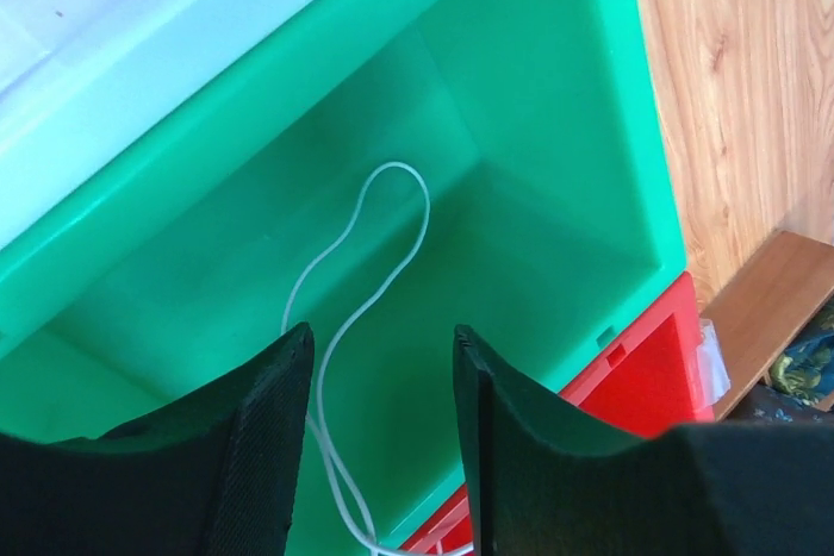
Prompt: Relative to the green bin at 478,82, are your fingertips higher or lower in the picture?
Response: lower

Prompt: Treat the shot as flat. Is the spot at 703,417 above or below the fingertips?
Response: below

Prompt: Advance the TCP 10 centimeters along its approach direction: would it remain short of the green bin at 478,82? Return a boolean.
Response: false

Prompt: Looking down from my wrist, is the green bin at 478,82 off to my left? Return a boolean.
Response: false

